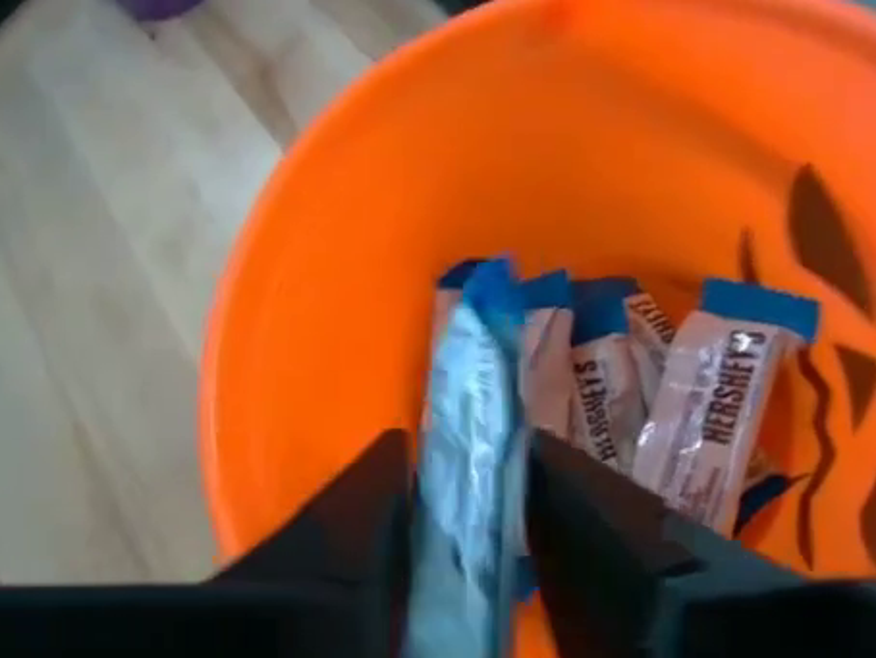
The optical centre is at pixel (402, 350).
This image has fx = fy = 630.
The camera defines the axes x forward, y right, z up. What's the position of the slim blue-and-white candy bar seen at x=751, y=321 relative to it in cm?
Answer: [16.3, 8.8, 0.7]
